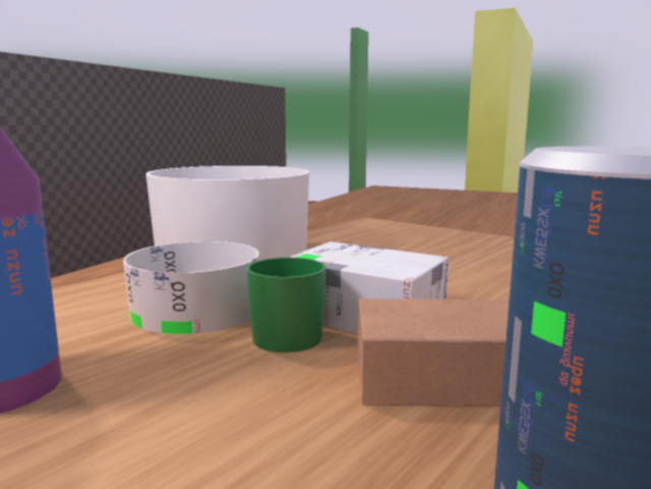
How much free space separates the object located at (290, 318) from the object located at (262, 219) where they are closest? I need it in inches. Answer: 5 in
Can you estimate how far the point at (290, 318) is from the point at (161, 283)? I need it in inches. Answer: 3 in
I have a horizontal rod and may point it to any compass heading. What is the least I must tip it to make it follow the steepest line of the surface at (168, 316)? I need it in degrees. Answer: 88 deg
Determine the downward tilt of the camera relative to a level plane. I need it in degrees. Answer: 13 deg
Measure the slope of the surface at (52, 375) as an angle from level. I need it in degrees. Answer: 90 deg
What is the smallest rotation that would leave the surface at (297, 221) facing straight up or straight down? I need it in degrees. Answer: 87 deg
